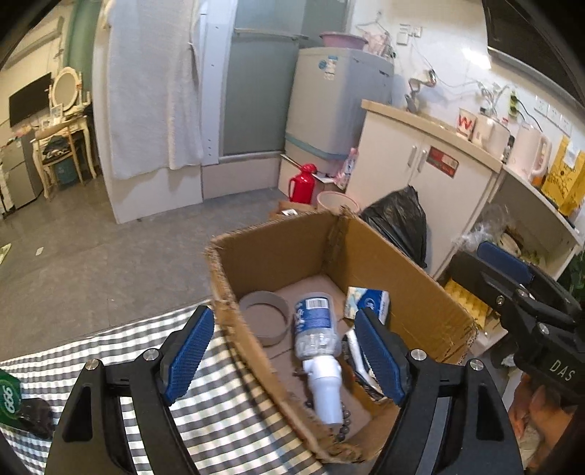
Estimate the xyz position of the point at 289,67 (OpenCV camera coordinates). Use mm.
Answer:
(36, -1162, 1084)

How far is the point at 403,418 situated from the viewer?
0.05m

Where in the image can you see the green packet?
(9, 393)

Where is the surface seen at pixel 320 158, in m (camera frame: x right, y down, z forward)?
(0.207, -0.518, 1.187)

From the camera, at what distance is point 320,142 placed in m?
1.14

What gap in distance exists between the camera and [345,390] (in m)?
0.26

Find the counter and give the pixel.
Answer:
[431,122]

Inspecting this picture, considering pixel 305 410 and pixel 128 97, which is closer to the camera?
pixel 305 410

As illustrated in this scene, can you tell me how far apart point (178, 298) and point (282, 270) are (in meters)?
0.69

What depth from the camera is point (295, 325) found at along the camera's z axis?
298mm

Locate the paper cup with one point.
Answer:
(465, 124)

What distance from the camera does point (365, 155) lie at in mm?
1029

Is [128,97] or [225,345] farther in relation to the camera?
[128,97]

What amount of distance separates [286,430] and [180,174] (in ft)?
4.44

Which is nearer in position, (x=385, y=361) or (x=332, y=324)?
(x=385, y=361)

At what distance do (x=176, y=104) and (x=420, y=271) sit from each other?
1.23m

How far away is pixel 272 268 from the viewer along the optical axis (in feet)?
1.09

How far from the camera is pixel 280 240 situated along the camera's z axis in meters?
0.31

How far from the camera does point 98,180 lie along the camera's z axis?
1.57 m

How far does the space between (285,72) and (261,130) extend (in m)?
0.44
